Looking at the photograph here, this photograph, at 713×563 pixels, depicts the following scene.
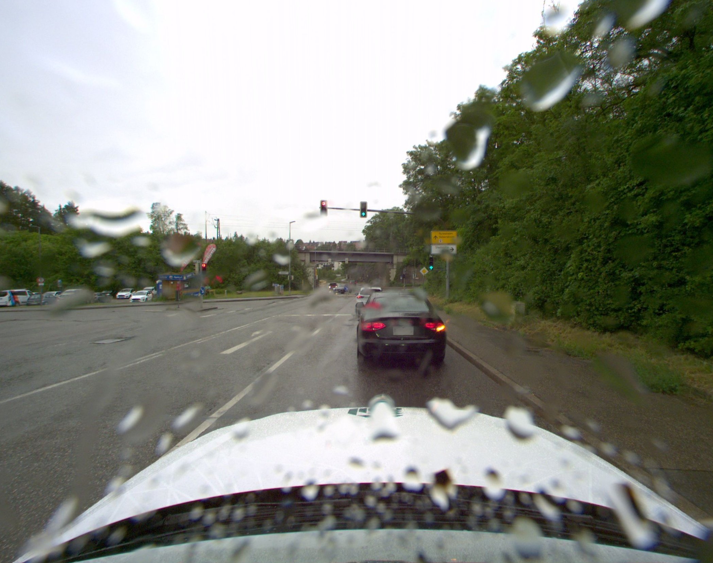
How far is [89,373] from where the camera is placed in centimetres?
615

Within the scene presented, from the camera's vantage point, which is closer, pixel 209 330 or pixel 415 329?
pixel 415 329

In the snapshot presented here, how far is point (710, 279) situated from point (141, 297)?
158ft

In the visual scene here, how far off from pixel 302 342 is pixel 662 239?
26.1 feet

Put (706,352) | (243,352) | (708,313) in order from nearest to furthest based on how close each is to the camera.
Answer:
(708,313)
(706,352)
(243,352)

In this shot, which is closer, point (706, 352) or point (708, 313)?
point (708, 313)

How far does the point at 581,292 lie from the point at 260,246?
226ft

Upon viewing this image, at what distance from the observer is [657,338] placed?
221 inches

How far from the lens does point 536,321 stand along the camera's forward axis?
9.84 m

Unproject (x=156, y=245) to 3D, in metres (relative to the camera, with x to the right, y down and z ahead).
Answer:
(-36.78, -6.59, 62.48)

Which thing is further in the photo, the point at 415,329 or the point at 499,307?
the point at 499,307

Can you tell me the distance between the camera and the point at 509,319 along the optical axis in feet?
34.4

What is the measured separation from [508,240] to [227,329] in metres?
11.1

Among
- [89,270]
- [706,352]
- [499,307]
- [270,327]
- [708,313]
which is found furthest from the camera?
[89,270]

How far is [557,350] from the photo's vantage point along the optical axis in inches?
281

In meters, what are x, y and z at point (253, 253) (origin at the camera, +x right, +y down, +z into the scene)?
(-20.10, -5.41, 65.52)

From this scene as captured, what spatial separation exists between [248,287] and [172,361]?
55221mm

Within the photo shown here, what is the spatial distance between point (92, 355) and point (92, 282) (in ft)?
188

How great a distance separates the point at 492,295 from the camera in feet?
47.9

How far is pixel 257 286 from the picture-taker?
60765 mm

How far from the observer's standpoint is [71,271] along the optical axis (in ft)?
183

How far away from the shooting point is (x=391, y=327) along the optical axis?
5.94 m

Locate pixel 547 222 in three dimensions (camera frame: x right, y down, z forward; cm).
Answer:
(577, -176, 969)
